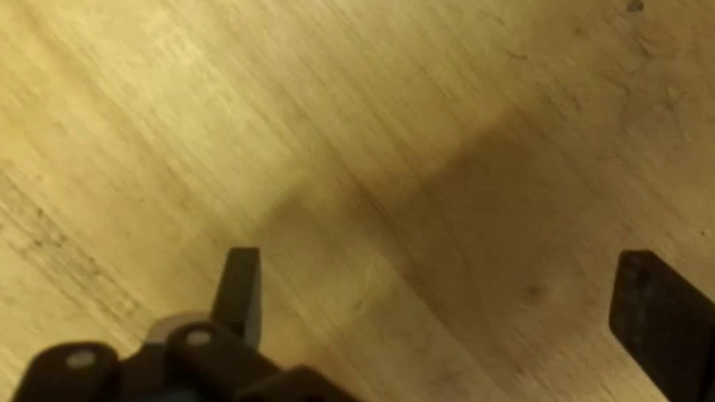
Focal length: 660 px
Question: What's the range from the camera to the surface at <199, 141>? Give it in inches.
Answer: 9.2 in.

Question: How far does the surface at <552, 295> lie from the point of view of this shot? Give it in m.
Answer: 0.250 m.

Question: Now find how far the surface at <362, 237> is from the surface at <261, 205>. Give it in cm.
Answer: 3.9 cm.

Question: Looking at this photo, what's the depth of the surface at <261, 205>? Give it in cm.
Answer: 23.9 cm.

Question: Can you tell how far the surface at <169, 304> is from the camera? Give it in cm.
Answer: 24.4 cm.

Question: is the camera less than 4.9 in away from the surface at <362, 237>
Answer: No.

